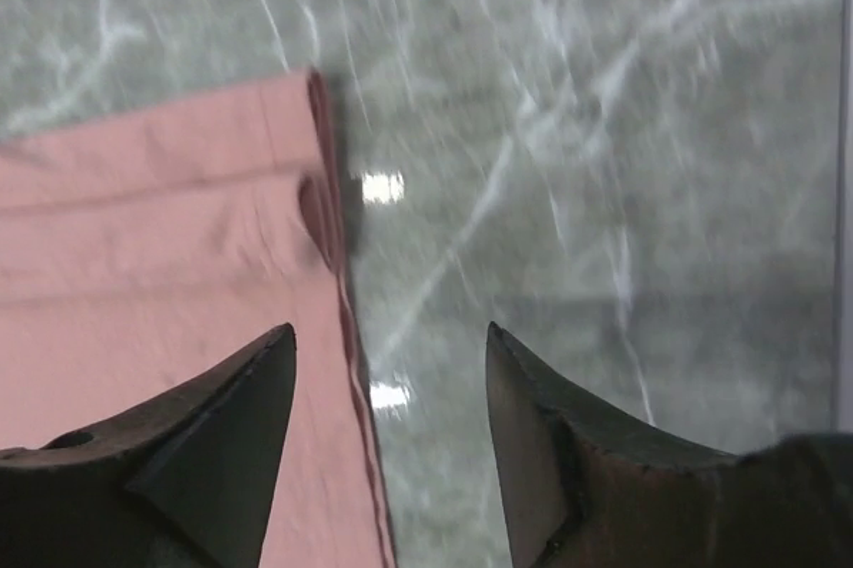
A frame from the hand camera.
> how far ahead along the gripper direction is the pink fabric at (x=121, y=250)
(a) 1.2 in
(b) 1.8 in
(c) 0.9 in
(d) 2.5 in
(d) 2.5 in
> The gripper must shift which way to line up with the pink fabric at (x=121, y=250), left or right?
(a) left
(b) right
(a) left
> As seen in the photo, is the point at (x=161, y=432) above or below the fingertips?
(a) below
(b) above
(a) below
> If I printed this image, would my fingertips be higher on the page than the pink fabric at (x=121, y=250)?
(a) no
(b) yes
(a) no
